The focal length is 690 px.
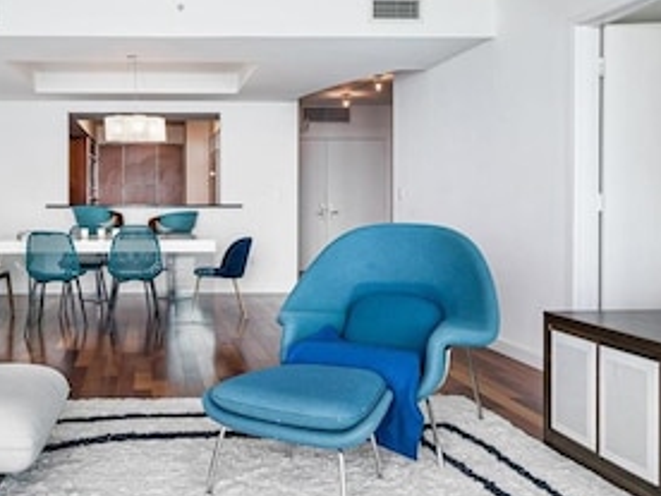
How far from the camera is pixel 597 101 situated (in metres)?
4.41

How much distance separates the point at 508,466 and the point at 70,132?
6366 mm

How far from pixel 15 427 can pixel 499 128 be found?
4043 millimetres

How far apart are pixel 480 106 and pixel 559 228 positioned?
4.55ft

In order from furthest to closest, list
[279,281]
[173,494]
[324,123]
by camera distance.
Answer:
[324,123]
[279,281]
[173,494]

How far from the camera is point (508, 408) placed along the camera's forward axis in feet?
12.6

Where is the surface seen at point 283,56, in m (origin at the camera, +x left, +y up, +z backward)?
(0.41, 1.56, -5.65)

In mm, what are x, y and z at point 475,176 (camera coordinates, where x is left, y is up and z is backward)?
(-1000, 539, -5529)

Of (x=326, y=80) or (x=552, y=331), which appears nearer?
(x=552, y=331)

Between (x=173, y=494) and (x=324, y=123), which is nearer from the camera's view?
(x=173, y=494)

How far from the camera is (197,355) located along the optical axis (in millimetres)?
4676

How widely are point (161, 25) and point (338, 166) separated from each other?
5.13m

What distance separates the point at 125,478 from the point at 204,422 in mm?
720

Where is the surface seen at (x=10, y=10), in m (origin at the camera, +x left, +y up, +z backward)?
(2.25, 1.69, -4.49)

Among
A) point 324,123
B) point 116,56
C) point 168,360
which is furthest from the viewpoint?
point 324,123

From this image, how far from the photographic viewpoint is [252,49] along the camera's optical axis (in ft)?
17.5

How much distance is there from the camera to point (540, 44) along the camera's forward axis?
474cm

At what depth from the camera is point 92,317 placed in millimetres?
6074

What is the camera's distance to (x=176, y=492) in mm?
2440

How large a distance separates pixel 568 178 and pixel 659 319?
4.68 feet

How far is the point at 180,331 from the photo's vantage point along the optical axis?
18.2ft

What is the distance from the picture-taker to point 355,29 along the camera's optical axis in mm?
5134

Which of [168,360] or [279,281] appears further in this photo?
[279,281]
